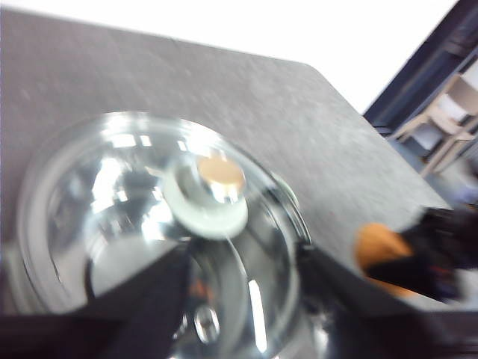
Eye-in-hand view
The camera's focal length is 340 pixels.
Input: The knob @ (x=213, y=187): how far in front of the fingers, along the direction the hand points?
Output: 4.2 in
Input: How far am I from the lid @ (x=149, y=209), measured at the fingertips?
Output: 10.1 in
Input: Does the knob @ (x=213, y=187) appear on the left or right relative to the tool tip?
Output: Left
